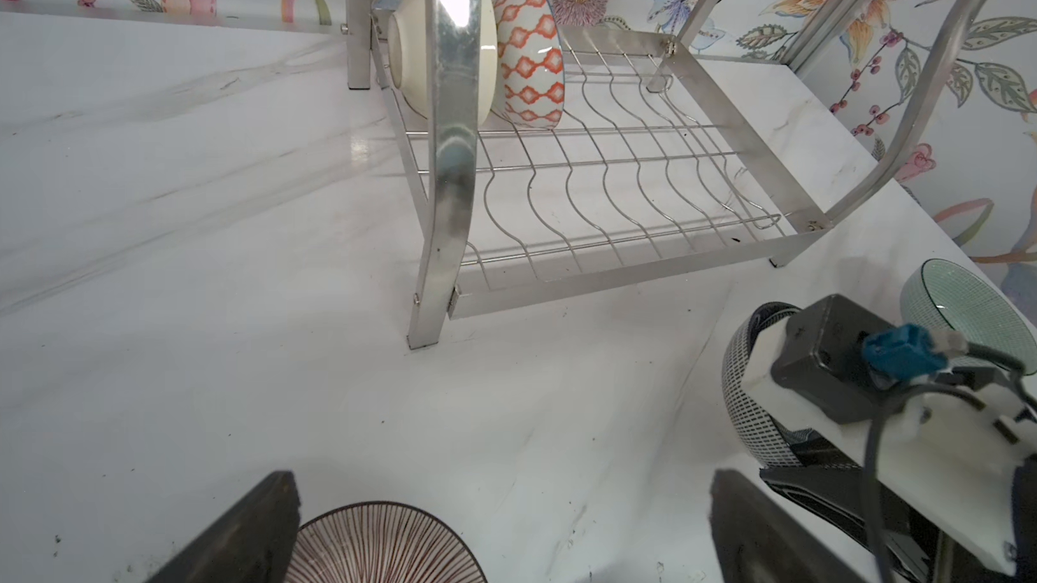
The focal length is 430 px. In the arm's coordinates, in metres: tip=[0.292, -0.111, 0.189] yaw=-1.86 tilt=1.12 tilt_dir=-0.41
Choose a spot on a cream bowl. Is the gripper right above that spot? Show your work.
Cream bowl: at (413, 55)
Going straight down, the gripper lands at: (430, 552)
Error right in the picture ≈ -0.045 m
Error up in the picture ≈ 0.282 m
Picture right, in the arm's axes = (cos(yaw), sin(yaw)) = (cos(-1.86), sin(-1.86)) = (-0.285, -0.958)
Picture up, in the arm's axes = (-sin(yaw), cos(yaw)) = (0.958, -0.285)
Move = error right * picture right + error up * picture up = -0.045 * (-0.285, -0.958) + 0.282 * (0.958, -0.285) = (0.283, -0.037) m
New position = tip + move = (0.292, -0.111) + (0.283, -0.037) = (0.575, -0.148) m
Length of the move = sqrt(0.283^2 + (-0.037)^2) = 0.285 m
Lined up (within 0.02 m)? 0.285 >= 0.02, so no
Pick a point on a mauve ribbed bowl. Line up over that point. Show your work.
Mauve ribbed bowl: at (386, 576)
Going straight down, the gripper lands at: (430, 552)
Error right in the picture ≈ -0.019 m
Error up in the picture ≈ -0.008 m
Picture right, in the arm's axes = (cos(yaw), sin(yaw)) = (cos(-1.86), sin(-1.86)) = (-0.285, -0.958)
Picture up, in the arm's axes = (-sin(yaw), cos(yaw)) = (0.958, -0.285)
Move = error right * picture right + error up * picture up = -0.019 * (-0.285, -0.958) + (-0.008) * (0.958, -0.285) = (-0.002, 0.020) m
New position = tip + move = (0.292, -0.111) + (-0.002, 0.020) = (0.290, -0.091) m
Length of the move = sqrt((-0.002)^2 + 0.020^2) = 0.02010 m
Lined up to begin with (within 0.02 m)? 0.02010 >= 0.02, so no
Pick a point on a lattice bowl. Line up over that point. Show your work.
Lattice bowl: at (529, 61)
Going straight down, the gripper lands at: (430, 552)
Error right in the picture ≈ 0.040 m
Error up in the picture ≈ 0.296 m
Picture right, in the arm's axes = (cos(yaw), sin(yaw)) = (cos(-1.86), sin(-1.86)) = (-0.285, -0.958)
Picture up, in the arm's axes = (-sin(yaw), cos(yaw)) = (0.958, -0.285)
Move = error right * picture right + error up * picture up = 0.040 * (-0.285, -0.958) + 0.296 * (0.958, -0.285) = (0.272, -0.123) m
New position = tip + move = (0.292, -0.111) + (0.272, -0.123) = (0.564, -0.234) m
Length of the move = sqrt(0.272^2 + (-0.123)^2) = 0.299 m
Lined up to begin with (within 0.02 m)? 0.299 >= 0.02, so no
